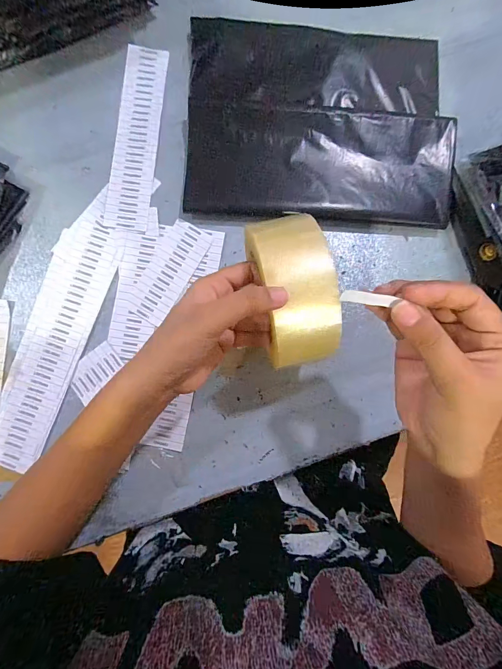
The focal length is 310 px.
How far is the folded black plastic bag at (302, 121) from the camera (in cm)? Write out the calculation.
Edges: (187, 121), (456, 121)
Actual span ≈ 28.8 cm
Span in the image = 456 − 187 = 269 px
Distance = focal length × actual span ÷ span in the image = 310 × 28.8 ÷ 269 = 33.2 cm
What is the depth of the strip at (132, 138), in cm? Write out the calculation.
Edges: (150, 48), (123, 231)
Actual span ≈ 19.6 cm
Span in the image = √((150 − 123)² + (231 − 48)²) = 185 px
Distance = focal length × actual span ÷ span in the image = 310 × 19.6 ÷ 185 = 32.8 cm
